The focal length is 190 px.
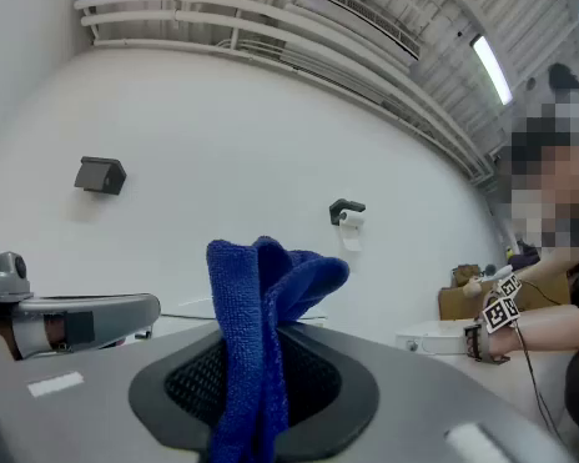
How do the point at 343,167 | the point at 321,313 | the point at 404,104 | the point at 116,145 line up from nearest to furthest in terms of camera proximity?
1. the point at 321,313
2. the point at 116,145
3. the point at 343,167
4. the point at 404,104

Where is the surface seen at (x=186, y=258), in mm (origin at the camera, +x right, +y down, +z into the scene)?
(-362, 102, 602)

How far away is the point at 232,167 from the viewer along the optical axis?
0.821 metres

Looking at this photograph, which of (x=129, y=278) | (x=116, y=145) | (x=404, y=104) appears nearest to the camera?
(x=129, y=278)

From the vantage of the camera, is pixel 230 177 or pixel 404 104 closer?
pixel 230 177

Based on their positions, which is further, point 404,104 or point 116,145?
point 404,104

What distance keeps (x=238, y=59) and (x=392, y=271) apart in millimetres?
2016

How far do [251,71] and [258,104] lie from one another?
50.5 centimetres

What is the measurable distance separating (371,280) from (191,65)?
6.147 feet

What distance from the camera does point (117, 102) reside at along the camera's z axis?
26.11 inches

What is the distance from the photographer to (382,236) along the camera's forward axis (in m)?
1.067

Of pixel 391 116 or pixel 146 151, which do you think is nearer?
pixel 146 151

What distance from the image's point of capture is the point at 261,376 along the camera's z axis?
0.077 meters

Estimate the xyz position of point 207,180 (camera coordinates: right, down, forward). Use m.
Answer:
(-0.351, -0.223, 0.745)

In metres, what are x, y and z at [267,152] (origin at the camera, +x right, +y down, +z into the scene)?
(-0.108, -0.418, 0.944)

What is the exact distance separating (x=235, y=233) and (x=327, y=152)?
815mm

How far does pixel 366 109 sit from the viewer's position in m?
1.777

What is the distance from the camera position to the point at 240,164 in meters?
0.845

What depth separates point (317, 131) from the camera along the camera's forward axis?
3.955 ft

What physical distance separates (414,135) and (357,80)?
111.2 centimetres

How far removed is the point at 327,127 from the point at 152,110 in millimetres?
1159

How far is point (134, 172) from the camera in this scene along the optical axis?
0.610 metres

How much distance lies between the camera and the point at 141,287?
0.500 meters
